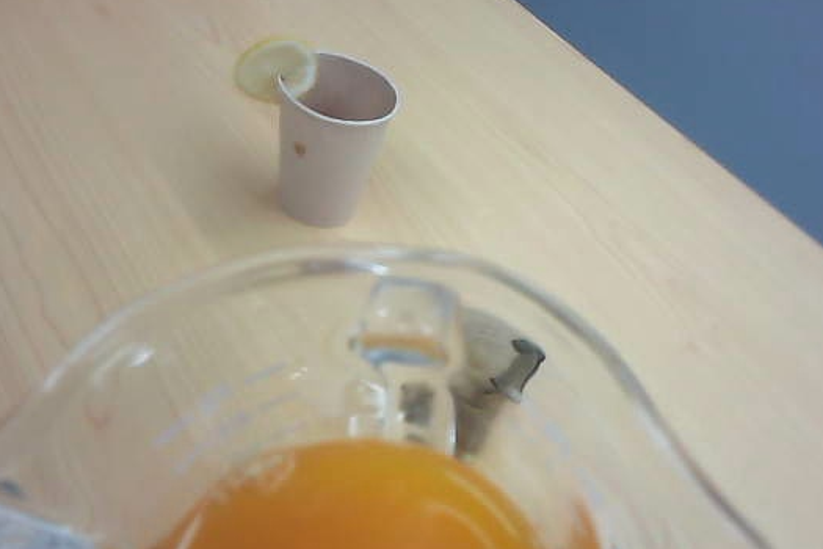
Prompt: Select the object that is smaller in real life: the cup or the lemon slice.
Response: lemon slice

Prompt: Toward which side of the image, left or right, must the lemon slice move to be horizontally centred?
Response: right

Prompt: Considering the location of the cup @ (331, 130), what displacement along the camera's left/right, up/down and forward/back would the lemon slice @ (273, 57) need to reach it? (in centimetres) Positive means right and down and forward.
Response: [+3, +4, +0]

